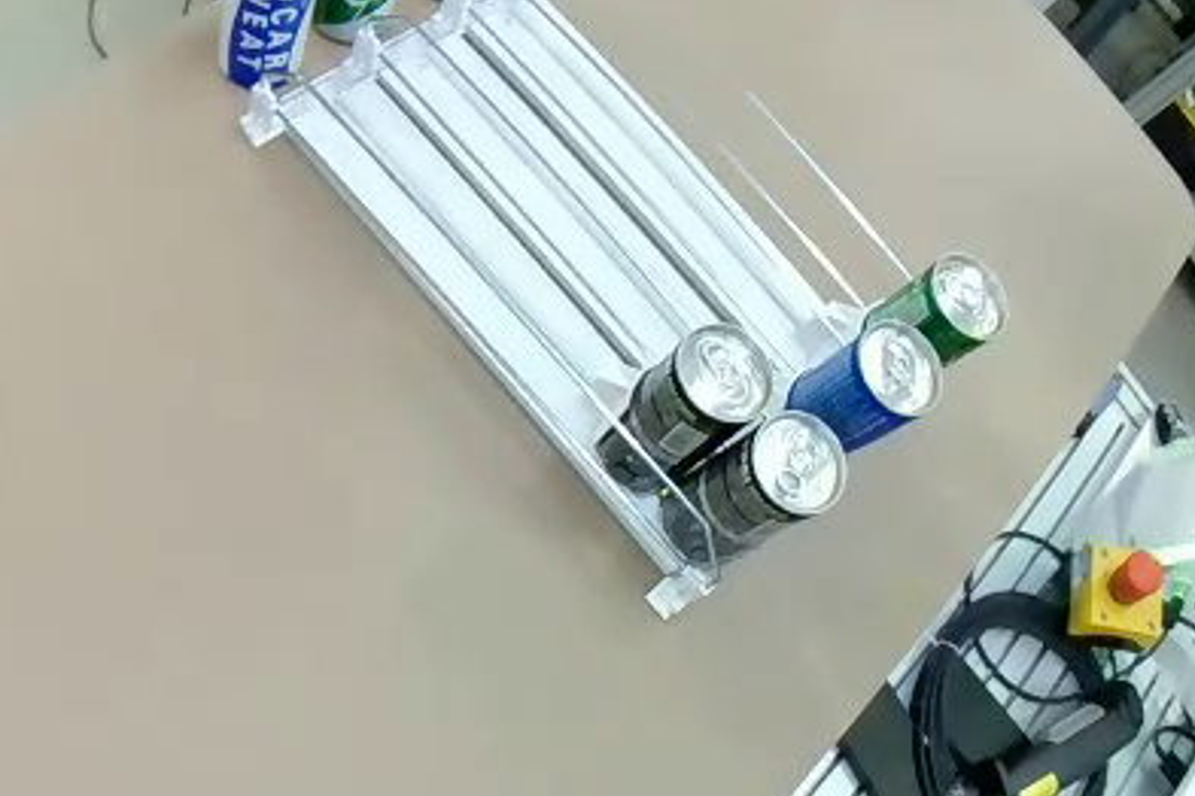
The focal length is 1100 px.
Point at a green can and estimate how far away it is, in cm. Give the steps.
Position in the image: (956, 302)
Edge pixels: (916, 279), (969, 350)
Size in the image = √((969 − 916)² + (350 − 279)²) = 89 px
Actual size ≈ 4.7 cm
Distance from the camera = focal length × actual size ÷ size in the image = 1100 × 4.7 ÷ 89 = 58.1 cm
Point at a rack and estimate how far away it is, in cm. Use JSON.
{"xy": [524, 180], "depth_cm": 64.5}
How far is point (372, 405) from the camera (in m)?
0.587
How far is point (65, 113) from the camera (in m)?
0.570
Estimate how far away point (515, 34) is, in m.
0.671
